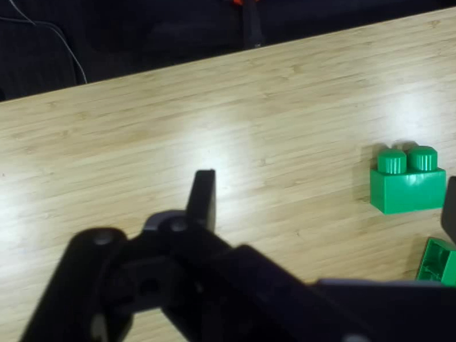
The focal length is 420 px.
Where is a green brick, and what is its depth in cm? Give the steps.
Position in the image: (409, 177)
Opposite edges: (370, 183), (445, 175)
Size in the image = sqrt((445 - 370)^2 + (183 - 175)^2) = 75 px
Actual size ≈ 7.1 cm
Distance from the camera = focal length * actual size / size in the image = 420 * 7.1 / 75 = 39.8 cm
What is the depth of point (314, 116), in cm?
41.1
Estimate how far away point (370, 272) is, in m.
0.452
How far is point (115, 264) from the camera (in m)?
0.097
